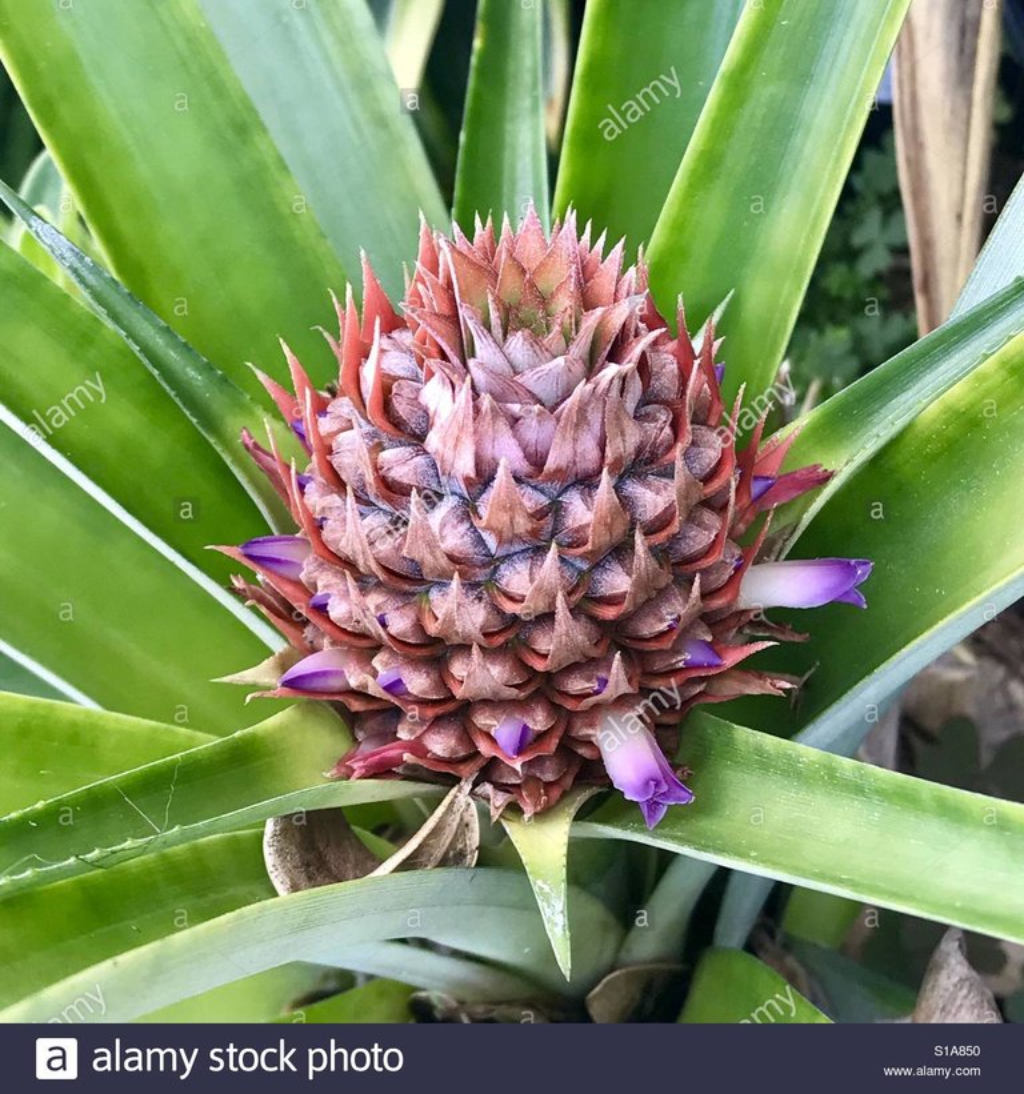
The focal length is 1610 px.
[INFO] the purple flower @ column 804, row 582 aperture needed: 0.008m.
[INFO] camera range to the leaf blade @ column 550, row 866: 0.243m.
